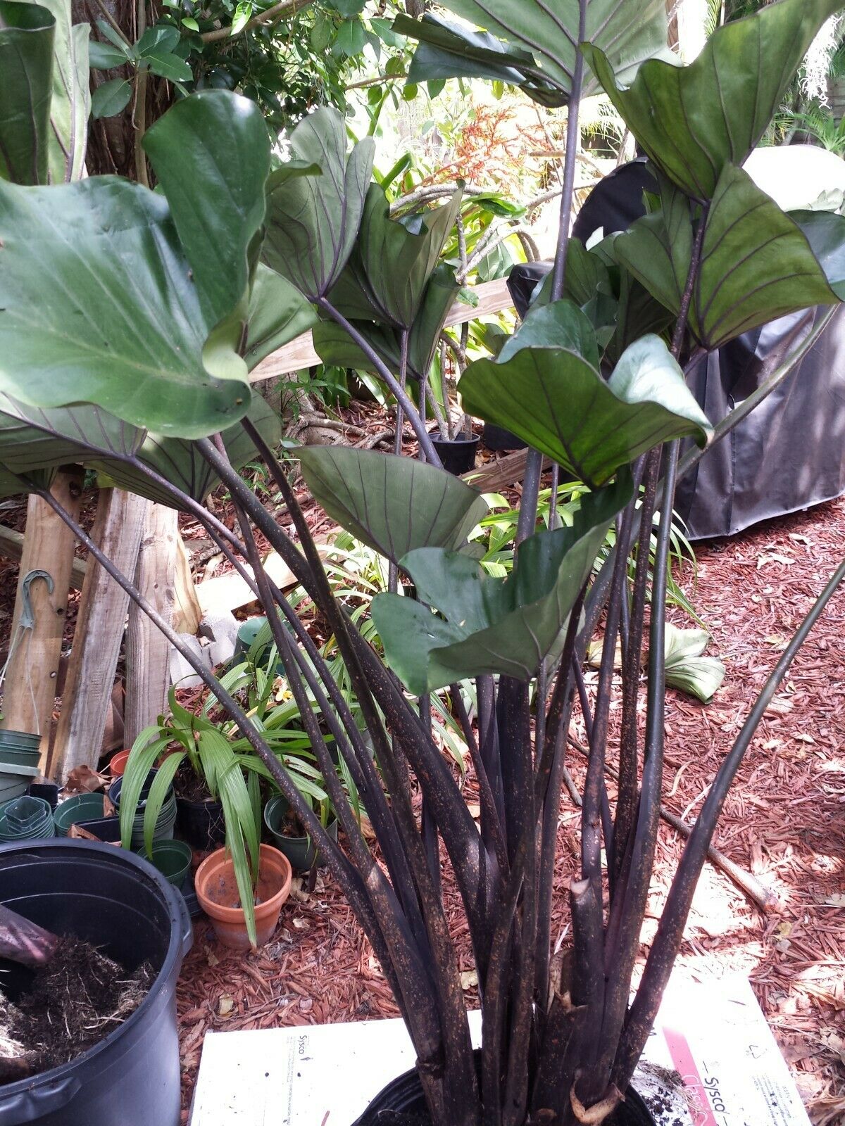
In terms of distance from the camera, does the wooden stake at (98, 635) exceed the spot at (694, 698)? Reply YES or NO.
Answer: NO
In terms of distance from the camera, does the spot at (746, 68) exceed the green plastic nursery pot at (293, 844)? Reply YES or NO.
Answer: NO
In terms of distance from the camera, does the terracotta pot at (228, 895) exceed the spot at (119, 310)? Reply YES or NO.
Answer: YES
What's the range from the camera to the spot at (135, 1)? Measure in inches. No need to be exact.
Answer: 77 inches
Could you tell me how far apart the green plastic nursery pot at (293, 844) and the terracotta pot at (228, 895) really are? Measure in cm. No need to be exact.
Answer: 14 centimeters
